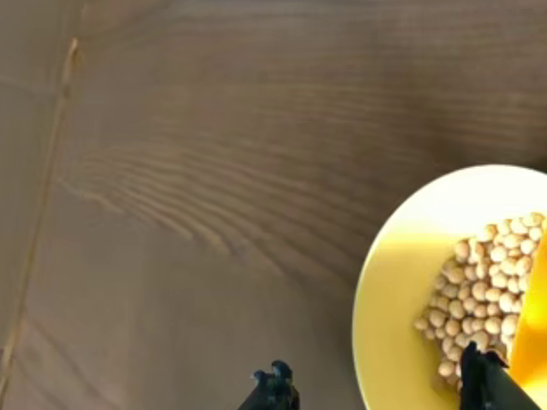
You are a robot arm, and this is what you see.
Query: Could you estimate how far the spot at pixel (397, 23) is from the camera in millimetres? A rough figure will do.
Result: Roughly 356 millimeters.
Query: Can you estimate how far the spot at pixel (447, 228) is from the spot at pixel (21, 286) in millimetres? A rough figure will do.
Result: Roughly 795 millimeters.
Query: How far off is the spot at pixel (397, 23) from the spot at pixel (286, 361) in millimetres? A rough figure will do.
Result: Roughly 236 millimeters.
